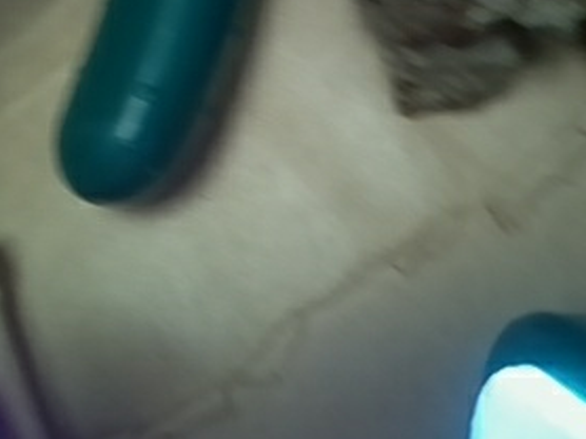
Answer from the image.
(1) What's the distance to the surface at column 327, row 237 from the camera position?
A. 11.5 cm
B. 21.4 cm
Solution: A
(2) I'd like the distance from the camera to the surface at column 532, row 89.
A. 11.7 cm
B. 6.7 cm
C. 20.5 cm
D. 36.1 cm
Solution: A
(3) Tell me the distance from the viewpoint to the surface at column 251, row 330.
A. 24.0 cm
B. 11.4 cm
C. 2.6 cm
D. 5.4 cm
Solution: B
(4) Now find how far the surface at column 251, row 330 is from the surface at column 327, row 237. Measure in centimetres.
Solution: 1.9 cm
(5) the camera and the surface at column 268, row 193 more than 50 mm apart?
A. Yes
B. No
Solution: A
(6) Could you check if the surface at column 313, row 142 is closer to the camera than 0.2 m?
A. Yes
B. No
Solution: A
